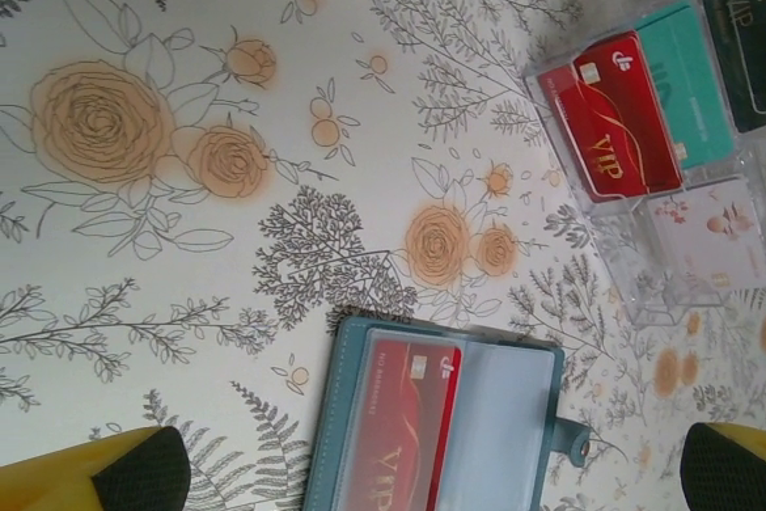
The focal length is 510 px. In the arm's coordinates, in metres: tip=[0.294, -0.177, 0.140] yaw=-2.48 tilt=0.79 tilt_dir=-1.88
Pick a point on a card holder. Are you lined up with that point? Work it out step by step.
Card holder: pixel (524, 419)
Spot straight below the gripper: (218, 346)
Offset right in the image ~ 0.164 m
Offset up in the image ~ -0.063 m
Image right, in the arm's axes = (cos(yaw), sin(yaw)) = (cos(-2.48), sin(-2.48)) = (-0.789, -0.614)
Image up, in the arm's axes = (-sin(yaw), cos(yaw)) = (0.614, -0.789)
Move = offset right * image right + offset up * image up = 0.164 * (-0.789, -0.614) + (-0.063) * (0.614, -0.789) = (-0.168, -0.051) m
Target = tip + move = (0.294, -0.177) + (-0.168, -0.051) = (0.126, -0.228) m
Distance to move = sqrt((-0.168)**2 + (-0.051)**2) = 0.176 m
Lined up (within 0.02 m)? 0.176 >= 0.02, so no
